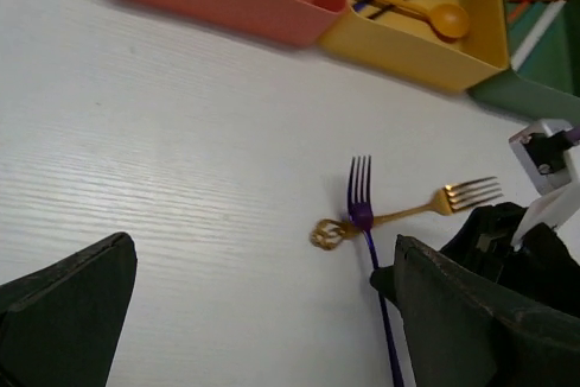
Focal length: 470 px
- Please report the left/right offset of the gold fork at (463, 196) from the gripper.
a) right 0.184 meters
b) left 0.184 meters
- a)
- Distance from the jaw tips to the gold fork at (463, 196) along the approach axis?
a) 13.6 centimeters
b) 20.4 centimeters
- b)
